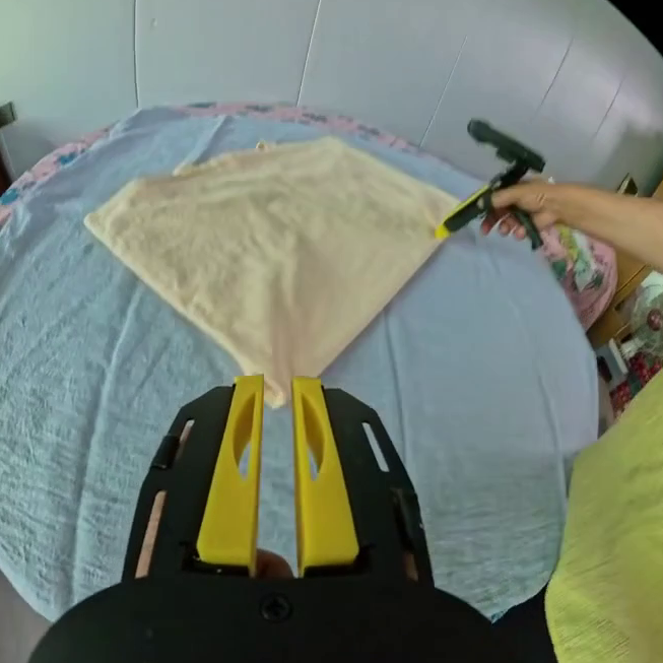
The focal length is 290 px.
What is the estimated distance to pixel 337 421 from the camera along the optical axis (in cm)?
9.5

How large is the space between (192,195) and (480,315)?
0.45 metres

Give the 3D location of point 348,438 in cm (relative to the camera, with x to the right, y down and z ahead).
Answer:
(0.6, 3.4, 8.9)

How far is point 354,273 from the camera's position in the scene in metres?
0.36

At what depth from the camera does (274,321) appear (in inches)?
10.57

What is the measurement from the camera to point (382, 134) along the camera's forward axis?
3.010ft

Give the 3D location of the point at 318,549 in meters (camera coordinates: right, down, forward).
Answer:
(-0.001, 0.050, 0.054)

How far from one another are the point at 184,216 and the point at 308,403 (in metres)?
0.34

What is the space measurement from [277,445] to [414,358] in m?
0.18

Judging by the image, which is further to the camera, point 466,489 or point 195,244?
point 195,244

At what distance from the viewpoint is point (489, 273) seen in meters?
0.50

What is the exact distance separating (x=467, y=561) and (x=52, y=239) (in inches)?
24.93

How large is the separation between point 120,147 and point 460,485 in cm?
81.4

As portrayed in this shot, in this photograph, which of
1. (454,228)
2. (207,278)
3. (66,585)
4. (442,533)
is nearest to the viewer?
(66,585)

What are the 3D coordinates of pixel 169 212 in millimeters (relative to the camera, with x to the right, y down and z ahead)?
(-201, -164, 321)

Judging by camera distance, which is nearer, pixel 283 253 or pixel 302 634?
pixel 302 634

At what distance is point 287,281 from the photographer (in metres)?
0.31

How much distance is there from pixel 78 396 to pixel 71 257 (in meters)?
0.20

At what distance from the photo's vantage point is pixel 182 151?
18.60 inches

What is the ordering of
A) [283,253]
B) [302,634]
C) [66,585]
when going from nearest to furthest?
1. [302,634]
2. [66,585]
3. [283,253]

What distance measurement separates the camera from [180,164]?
43.5 cm

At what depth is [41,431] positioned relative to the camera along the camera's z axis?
0.15 metres

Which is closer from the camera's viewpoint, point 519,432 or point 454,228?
point 519,432
